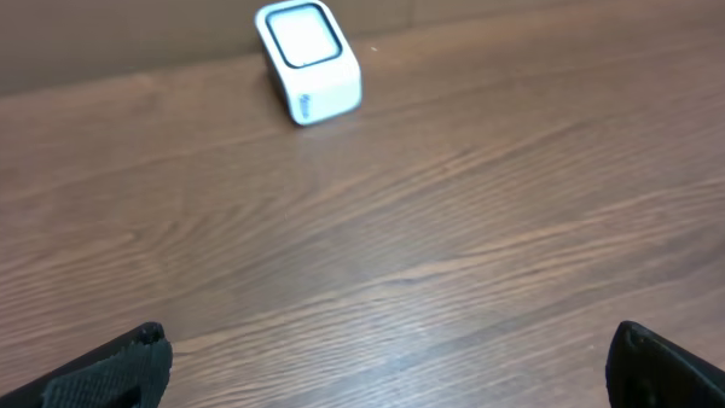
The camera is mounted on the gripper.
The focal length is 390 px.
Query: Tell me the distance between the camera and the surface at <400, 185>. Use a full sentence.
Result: Seen from the camera, the surface at <400, 185> lies at a depth of 42 cm.
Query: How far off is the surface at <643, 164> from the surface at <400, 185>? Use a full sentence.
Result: The estimated distance from the surface at <643, 164> to the surface at <400, 185> is 29 cm.
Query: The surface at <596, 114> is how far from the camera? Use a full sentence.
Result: From the lens, the surface at <596, 114> is about 50 cm away.
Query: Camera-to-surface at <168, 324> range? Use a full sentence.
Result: The depth at the surface at <168, 324> is 33 cm.
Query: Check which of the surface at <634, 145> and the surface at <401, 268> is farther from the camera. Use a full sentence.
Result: When the surface at <634, 145> and the surface at <401, 268> are compared by camera distance, the farther is the surface at <634, 145>.
